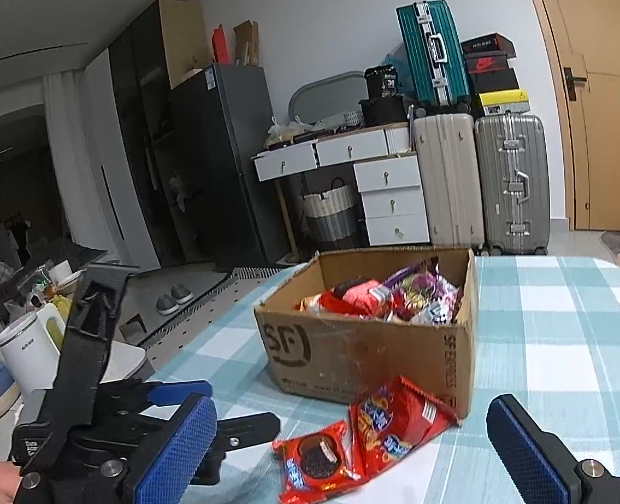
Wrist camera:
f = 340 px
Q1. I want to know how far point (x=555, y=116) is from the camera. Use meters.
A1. 1.61

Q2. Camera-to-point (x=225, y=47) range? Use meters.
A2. 2.15

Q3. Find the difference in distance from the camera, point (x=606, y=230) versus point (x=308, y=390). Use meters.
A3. 1.31

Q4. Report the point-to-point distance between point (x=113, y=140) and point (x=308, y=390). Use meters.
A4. 3.26

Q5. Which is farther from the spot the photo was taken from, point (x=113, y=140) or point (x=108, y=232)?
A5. point (x=108, y=232)

